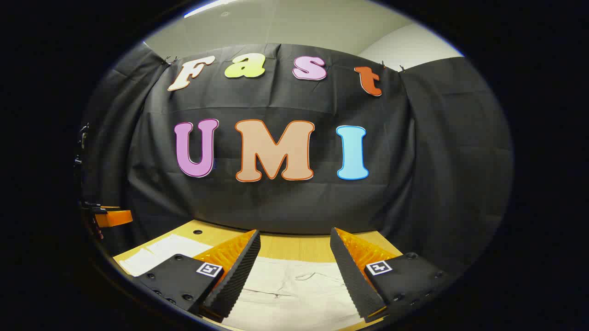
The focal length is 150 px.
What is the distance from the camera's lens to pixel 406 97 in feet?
2.478

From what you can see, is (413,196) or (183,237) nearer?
(183,237)

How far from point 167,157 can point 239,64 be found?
2.617 feet

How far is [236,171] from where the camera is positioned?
0.703 m

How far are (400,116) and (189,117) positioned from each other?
1293 millimetres

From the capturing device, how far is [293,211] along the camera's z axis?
2.359 ft

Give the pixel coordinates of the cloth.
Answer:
[156,253]

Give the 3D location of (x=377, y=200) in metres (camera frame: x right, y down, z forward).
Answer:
(0.466, 0.201, 0.733)

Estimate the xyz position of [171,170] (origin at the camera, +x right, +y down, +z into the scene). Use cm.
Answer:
(-68.0, 0.9, 62.0)

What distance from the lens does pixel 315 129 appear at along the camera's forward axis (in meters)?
0.713

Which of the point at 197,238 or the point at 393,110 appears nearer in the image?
the point at 197,238

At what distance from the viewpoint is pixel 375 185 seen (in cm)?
73.0

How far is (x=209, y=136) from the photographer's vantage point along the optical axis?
67.2cm

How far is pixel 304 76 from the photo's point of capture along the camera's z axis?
0.723 m

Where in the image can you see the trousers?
(294, 285)

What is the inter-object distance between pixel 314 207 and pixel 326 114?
54.3 cm

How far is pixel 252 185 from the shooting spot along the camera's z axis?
0.716 m

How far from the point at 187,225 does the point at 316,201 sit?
0.761 metres
